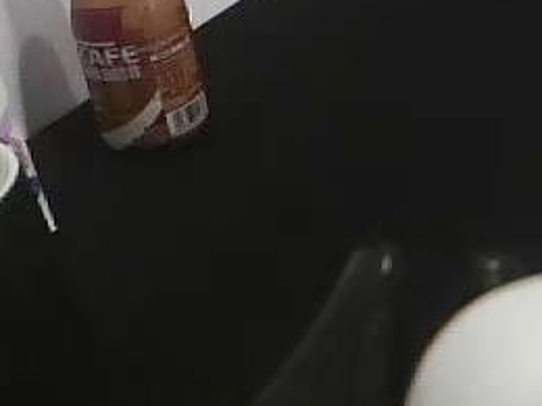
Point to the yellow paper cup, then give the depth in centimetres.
no yellow paper cup visible

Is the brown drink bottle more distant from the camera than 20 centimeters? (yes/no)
yes

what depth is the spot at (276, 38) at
64.5 centimeters

